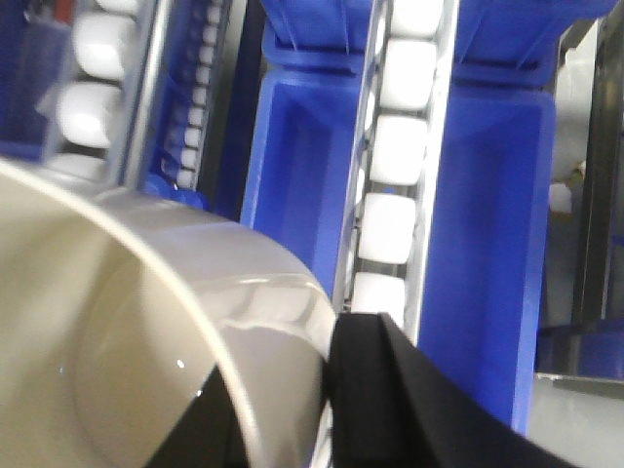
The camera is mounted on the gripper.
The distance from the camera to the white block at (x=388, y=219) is 22.6 centimetres.
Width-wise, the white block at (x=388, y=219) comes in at 2.4 centimetres.
